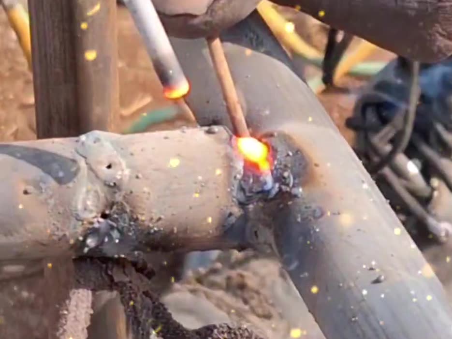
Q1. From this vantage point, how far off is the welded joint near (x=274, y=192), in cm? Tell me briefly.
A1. The welded joint near (x=274, y=192) is at a depth of 51.8 cm.

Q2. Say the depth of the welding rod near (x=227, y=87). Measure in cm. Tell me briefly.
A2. The welding rod near (x=227, y=87) lies at roughly 52.1 cm from the camera.

